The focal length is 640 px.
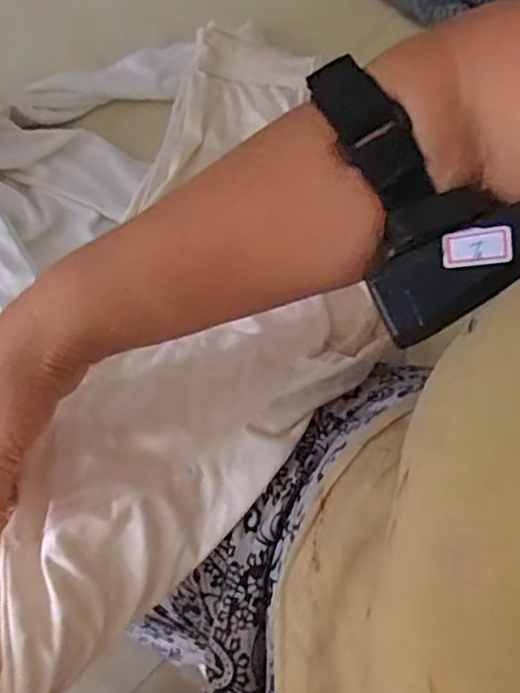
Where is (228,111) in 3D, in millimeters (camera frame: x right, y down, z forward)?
(-32, -224, 621)

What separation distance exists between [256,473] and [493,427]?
0.660 feet

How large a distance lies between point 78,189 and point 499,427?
45.9 cm

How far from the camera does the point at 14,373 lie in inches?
10.72

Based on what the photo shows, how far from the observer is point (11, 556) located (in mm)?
320

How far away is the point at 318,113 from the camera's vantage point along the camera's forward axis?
0.908 ft

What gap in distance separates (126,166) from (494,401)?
469 millimetres

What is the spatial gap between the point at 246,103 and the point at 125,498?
433 millimetres

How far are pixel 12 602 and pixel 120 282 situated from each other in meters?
0.172

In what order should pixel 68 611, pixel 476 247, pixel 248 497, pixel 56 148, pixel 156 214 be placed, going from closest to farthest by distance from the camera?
pixel 476 247 → pixel 156 214 → pixel 68 611 → pixel 248 497 → pixel 56 148

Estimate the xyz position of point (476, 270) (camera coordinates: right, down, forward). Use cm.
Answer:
(8.2, -2.9, 26.1)

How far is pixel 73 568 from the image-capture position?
12.76 inches

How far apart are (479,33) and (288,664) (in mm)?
269

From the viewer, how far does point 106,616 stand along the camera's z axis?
329mm

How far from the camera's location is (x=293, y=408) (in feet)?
1.236

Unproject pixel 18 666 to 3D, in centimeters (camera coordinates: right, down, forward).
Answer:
(-11.6, 15.4, 29.5)

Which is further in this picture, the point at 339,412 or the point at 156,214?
the point at 339,412

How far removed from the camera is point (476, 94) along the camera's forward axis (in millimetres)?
254

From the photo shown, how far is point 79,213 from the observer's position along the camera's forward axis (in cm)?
54.8

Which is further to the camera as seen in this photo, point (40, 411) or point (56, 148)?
point (56, 148)

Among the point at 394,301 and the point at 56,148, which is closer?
the point at 394,301

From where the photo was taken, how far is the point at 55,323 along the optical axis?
27.1 centimetres

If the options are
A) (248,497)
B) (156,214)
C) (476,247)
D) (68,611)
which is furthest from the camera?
(248,497)
